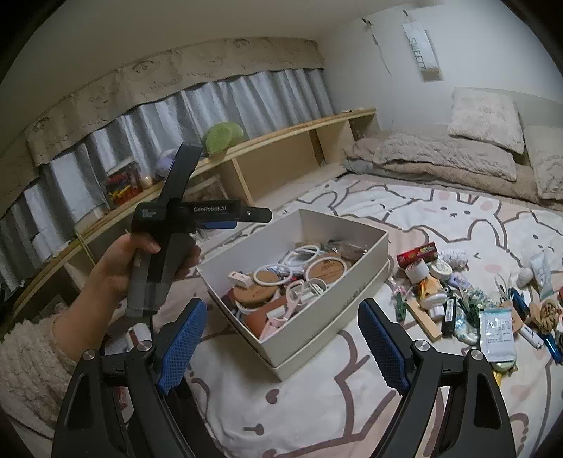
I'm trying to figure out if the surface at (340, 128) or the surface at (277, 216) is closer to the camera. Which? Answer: The surface at (277, 216).
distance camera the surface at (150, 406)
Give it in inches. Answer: 1.7 inches.
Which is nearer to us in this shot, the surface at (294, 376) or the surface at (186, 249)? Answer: The surface at (186, 249).
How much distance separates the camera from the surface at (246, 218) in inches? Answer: 9.6 inches.
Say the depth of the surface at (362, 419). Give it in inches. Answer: 8.0 inches.
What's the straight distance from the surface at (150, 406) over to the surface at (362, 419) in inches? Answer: 11.2 inches.
